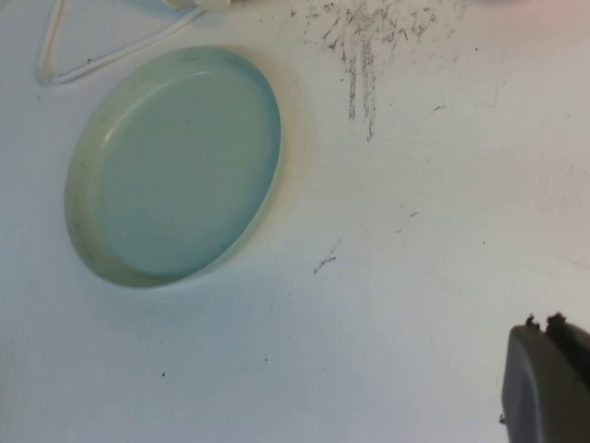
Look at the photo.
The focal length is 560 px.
The z-distance from the camera to the surface at (275, 425) is 0.324 metres.
From the surface at (93, 158) to the surface at (241, 64) it is 0.141 metres.
From where the picture was taken, the surface at (550, 147) is about 0.305 metres away.
Looking through the camera, the surface at (93, 158) is about 0.447 metres away.
Of the pair the surface at (465, 239) and the surface at (241, 64), the one farther out is the surface at (241, 64).
The distance between the lens and the surface at (420, 418) is 0.288 metres.
The distance between the camera and the surface at (496, 217) comes out to 0.305 metres.
